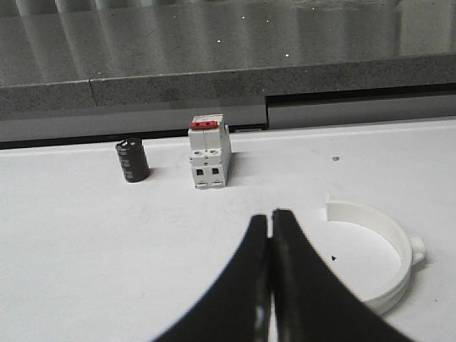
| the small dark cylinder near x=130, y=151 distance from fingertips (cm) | 39.9 |
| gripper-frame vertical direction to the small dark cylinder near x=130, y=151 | down |
